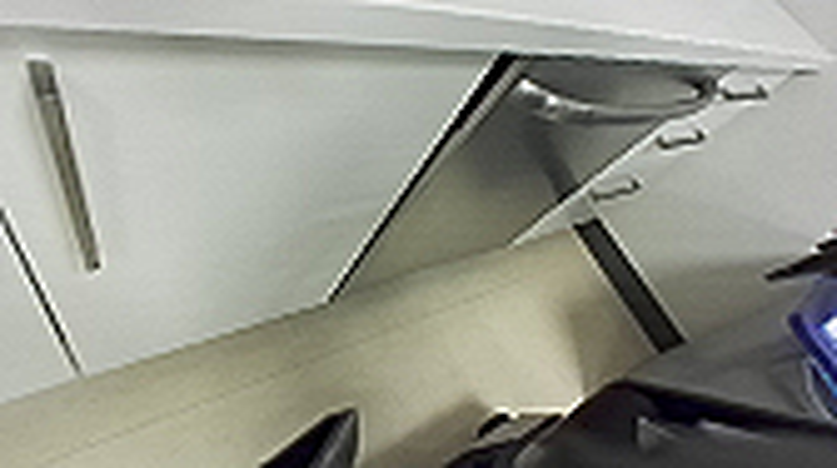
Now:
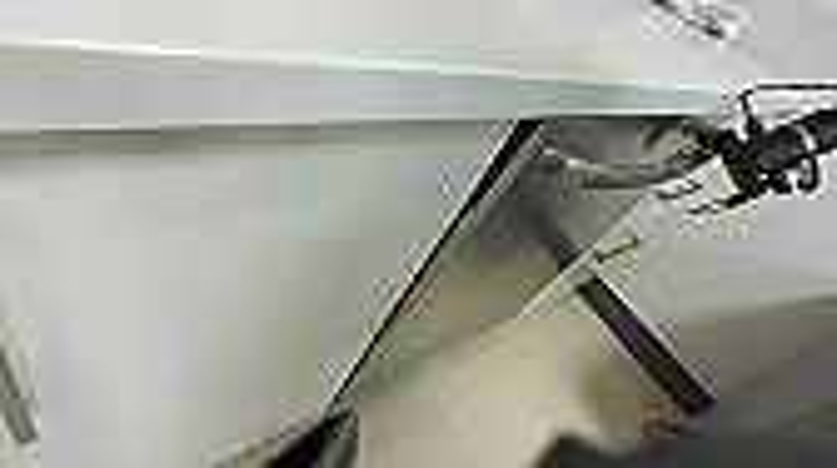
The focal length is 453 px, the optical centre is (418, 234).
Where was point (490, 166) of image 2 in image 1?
[475, 91]
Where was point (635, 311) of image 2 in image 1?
[629, 256]
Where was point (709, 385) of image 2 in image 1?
[684, 328]
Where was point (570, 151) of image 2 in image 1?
[546, 87]
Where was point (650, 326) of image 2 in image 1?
[640, 271]
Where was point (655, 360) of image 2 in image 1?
[639, 303]
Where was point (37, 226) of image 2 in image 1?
[109, 100]
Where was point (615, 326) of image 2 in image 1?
[606, 265]
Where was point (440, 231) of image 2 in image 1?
[431, 145]
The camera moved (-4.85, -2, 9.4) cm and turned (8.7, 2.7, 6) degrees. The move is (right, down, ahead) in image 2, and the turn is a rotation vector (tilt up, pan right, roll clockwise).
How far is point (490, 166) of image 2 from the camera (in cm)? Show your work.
In image 1: (475, 91)
Lens distortion: small
Without the rotation = (475, 91) rotated by (-8.7, -2.7, -6) degrees = (441, 160)
Parallax in x = 441 - 490 = -49 px
Pixels from centre = 441 - 418 = 23 px
Depth = (focal length × move right - pixels from centre × move ahead) / parallax = (453 × (-4.85) - 23 × 9.4) / (-49) = (-2197.05 - 216.2) / (-49) = -2413.25 / (-49) = 49.2 cm
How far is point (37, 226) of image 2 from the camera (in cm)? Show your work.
In image 1: (109, 100)
Lens distortion: small
Without the rotation = (109, 100) rotated by (-8.7, -2.7, -6) degrees = (77, 203)
Parallax in x = 77 - 37 = 40 px
Pixels from centre = 77 - 418 = -341 px
Depth = (focal length × move right - pixels from centre × move ahead) / parallax = (453 × (-4.85) - (-341) × 9.4) / 40 = (-2197.05 - (-3205.4)) / 40 = 1008.35 / 40 = 25.2 cm
